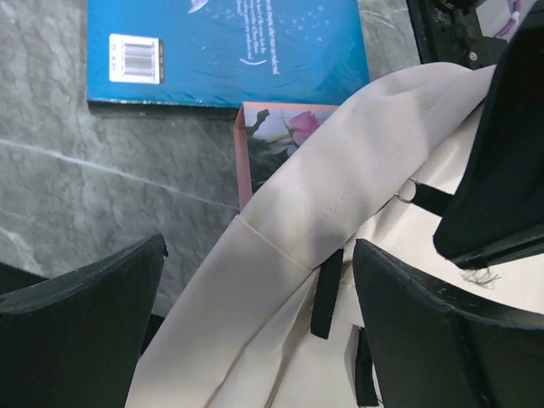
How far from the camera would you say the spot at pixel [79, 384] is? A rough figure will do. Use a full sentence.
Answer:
From where the picture was taken, the spot at pixel [79, 384] is about 9 centimetres away.
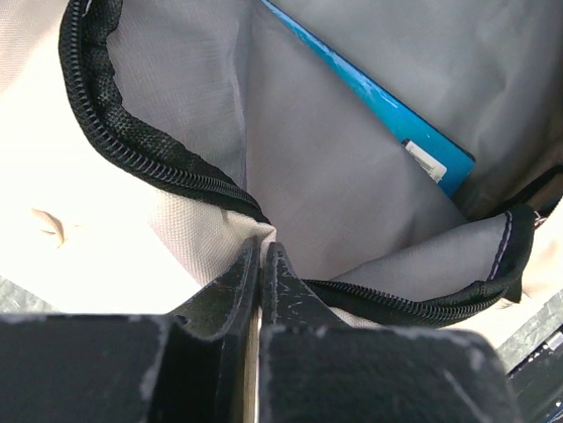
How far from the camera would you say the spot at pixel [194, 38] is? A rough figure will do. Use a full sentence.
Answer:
From where the picture was taken, the spot at pixel [194, 38] is about 20 centimetres away.
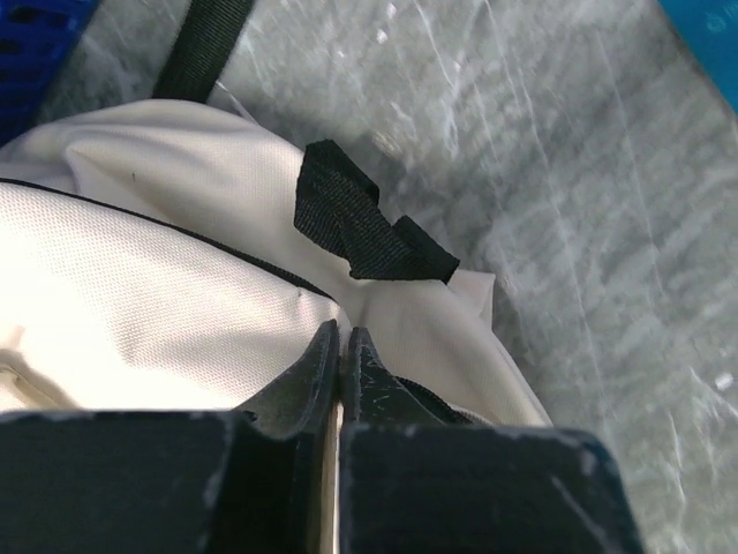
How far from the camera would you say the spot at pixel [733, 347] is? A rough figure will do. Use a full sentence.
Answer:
From where the picture was taken, the spot at pixel [733, 347] is about 21 centimetres away.
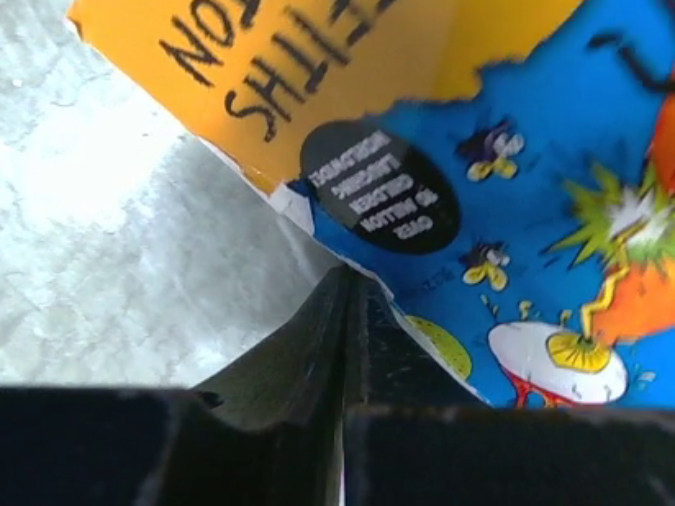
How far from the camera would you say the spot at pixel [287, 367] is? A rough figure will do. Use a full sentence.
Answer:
From where the picture was taken, the spot at pixel [287, 367] is about 9 centimetres away.
